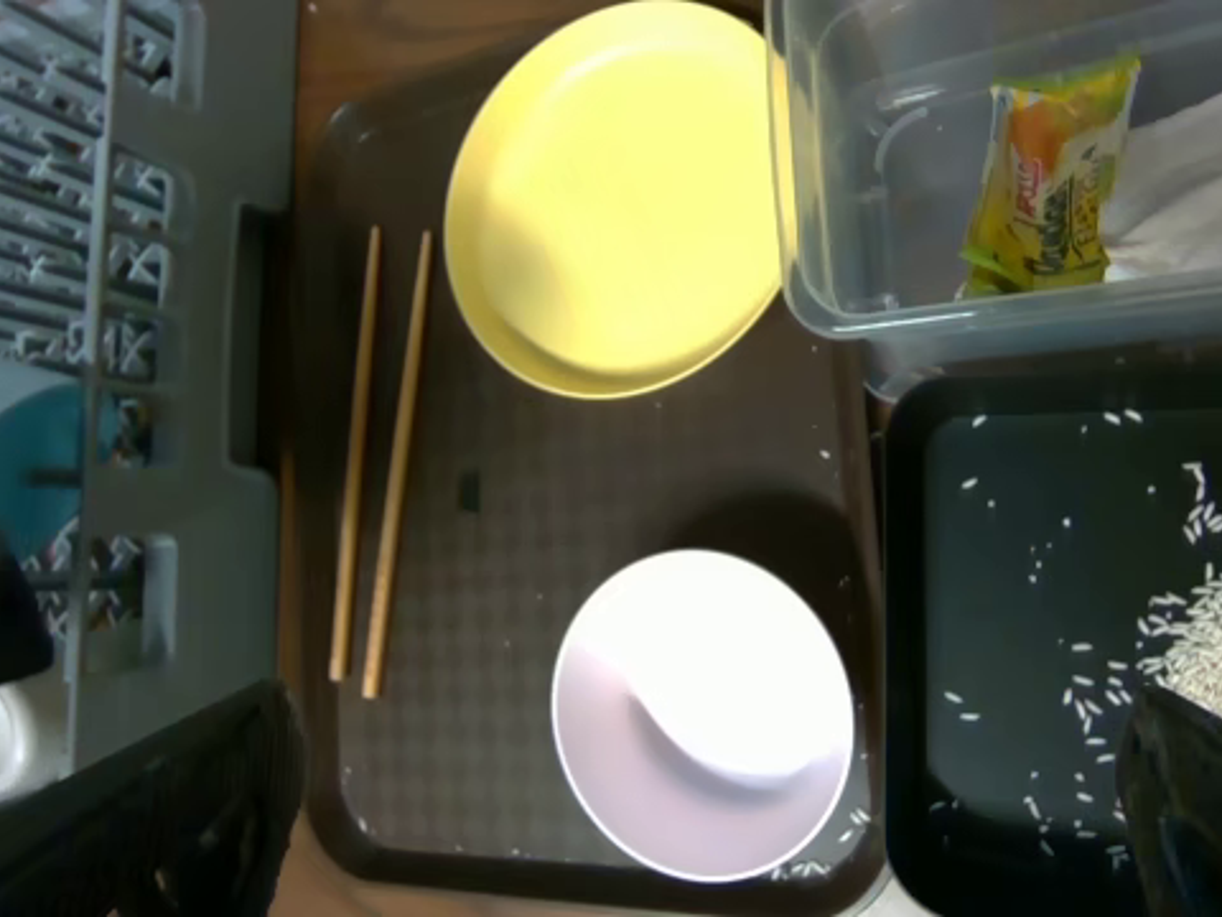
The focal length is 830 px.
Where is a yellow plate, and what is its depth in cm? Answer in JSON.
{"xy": [609, 230], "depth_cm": 39.1}
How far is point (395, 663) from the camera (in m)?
0.412
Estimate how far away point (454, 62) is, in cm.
44.0
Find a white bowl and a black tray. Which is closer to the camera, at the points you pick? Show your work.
White bowl: at (703, 711), depth ≈ 35.0 cm
Black tray: at (981, 622), depth ≈ 31.6 cm
Comparison: 31.6 < 35.0
Closer: black tray
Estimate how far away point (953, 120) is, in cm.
33.3
